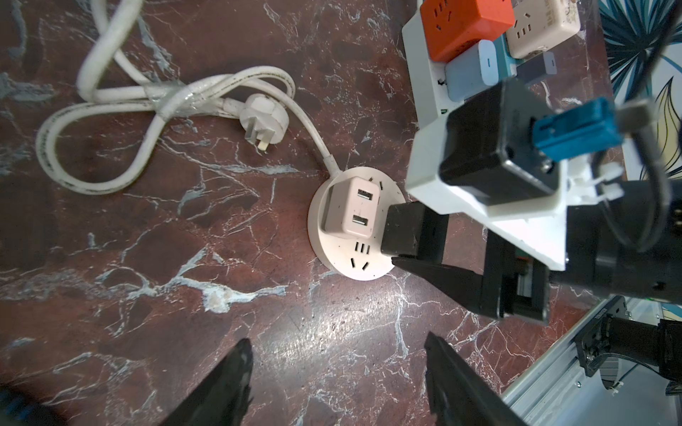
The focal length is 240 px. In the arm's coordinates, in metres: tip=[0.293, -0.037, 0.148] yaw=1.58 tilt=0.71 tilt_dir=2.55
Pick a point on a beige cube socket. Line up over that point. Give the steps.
Beige cube socket: pixel (542, 31)
Spot straight below the gripper: (275, 287)
Offset right in the image ≈ 0.302 m
Offset up in the image ≈ 0.277 m
Image right, in the arm's axes = (cos(yaw), sin(yaw)) = (cos(1.58), sin(1.58)) = (-0.009, 1.000)
Image up, in the arm's axes = (-sin(yaw), cos(yaw)) = (-1.000, -0.009)
Move = offset right × image right + offset up × image up = 0.302 × (-0.009, 1.000) + 0.277 × (-1.000, -0.009) = (-0.280, 0.300) m
New position = tip + move = (0.293, -0.037) + (-0.280, 0.300) = (0.013, 0.263) m
Length of the move = √((-0.280)² + 0.300²) = 0.410 m
Lined up already (within 0.02 m)? 0.410 ≥ 0.02, so no
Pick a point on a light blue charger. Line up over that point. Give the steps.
Light blue charger: pixel (474, 72)
Spot straight below the gripper: (275, 287)
Offset right in the image ≈ 0.184 m
Offset up in the image ≈ 0.200 m
Image right, in the arm's axes = (cos(yaw), sin(yaw)) = (cos(1.58), sin(1.58)) = (-0.009, 1.000)
Image up, in the arm's axes = (-sin(yaw), cos(yaw)) = (-1.000, -0.009)
Move = offset right × image right + offset up × image up = 0.184 × (-0.009, 1.000) + 0.200 × (-1.000, -0.009) = (-0.202, 0.182) m
New position = tip + move = (0.293, -0.037) + (-0.202, 0.182) = (0.091, 0.145) m
Length of the move = √((-0.202)² + 0.182²) = 0.272 m
Lined up already (within 0.02 m)? 0.272 ≥ 0.02, so no
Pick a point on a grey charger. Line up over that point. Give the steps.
Grey charger: pixel (538, 68)
Spot straight below the gripper: (275, 287)
Offset right in the image ≈ 0.329 m
Offset up in the image ≈ 0.251 m
Image right, in the arm's axes = (cos(yaw), sin(yaw)) = (cos(1.58), sin(1.58)) = (-0.009, 1.000)
Image up, in the arm's axes = (-sin(yaw), cos(yaw)) = (-1.000, -0.009)
Move = offset right × image right + offset up × image up = 0.329 × (-0.009, 1.000) + 0.251 × (-1.000, -0.009) = (-0.254, 0.327) m
New position = tip + move = (0.293, -0.037) + (-0.254, 0.327) = (0.039, 0.290) m
Length of the move = √((-0.254)² + 0.327²) = 0.414 m
Lined up already (within 0.02 m)? 0.414 ≥ 0.02, so no
